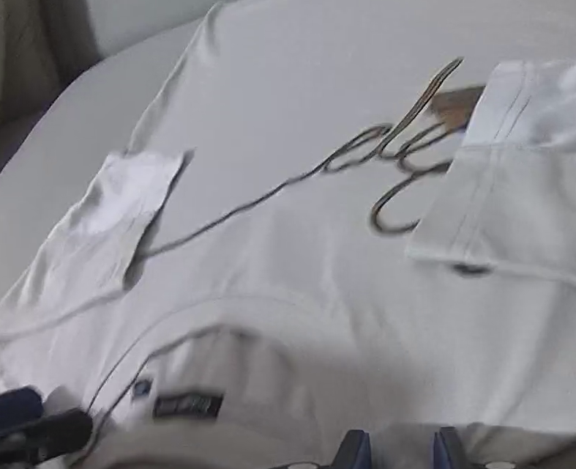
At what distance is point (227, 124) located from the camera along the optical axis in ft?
1.375

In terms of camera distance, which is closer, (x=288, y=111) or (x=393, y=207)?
(x=393, y=207)

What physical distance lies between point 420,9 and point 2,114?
0.828 meters

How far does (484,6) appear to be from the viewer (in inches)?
14.57

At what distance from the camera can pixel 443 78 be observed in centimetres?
32.2

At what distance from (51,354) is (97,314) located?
1.68 inches

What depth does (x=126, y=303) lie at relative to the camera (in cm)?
31.7

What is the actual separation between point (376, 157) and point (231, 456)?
0.183 metres

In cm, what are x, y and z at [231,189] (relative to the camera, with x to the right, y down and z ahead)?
(-3.6, -2.9, 34.8)

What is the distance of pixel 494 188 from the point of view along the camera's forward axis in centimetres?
22.9

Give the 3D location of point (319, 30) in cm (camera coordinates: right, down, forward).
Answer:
(2.1, -18.3, 46.5)

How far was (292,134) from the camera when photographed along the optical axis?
35.8 cm

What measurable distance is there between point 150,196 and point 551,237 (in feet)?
0.972

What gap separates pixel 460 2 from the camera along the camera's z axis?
1.276ft

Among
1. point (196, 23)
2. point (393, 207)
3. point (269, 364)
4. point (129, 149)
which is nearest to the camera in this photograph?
point (269, 364)

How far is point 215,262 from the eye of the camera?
0.300 m

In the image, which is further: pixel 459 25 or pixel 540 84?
pixel 459 25

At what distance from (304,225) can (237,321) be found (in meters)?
0.067

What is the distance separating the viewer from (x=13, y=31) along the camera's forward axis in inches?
33.56

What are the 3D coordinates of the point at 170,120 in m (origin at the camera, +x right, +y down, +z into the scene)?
(-0.109, -0.105, 0.485)

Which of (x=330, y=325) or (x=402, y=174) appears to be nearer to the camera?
(x=330, y=325)

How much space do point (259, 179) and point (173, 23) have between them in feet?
1.839

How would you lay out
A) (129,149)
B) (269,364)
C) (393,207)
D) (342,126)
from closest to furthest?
(269,364) → (393,207) → (342,126) → (129,149)
